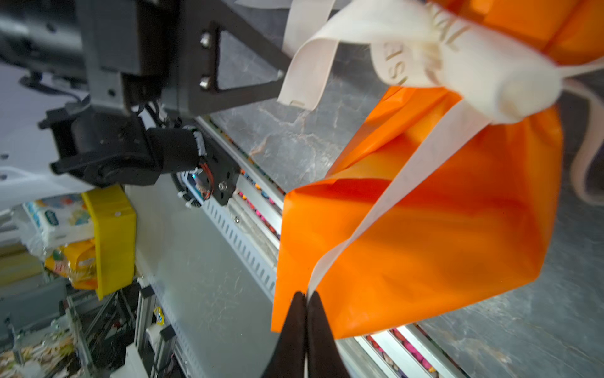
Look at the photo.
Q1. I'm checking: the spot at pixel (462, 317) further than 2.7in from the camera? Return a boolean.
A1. true

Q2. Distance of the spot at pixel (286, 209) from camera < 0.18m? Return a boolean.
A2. true

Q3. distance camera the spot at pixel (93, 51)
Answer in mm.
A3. 91mm

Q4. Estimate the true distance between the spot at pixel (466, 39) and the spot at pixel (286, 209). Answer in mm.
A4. 106mm

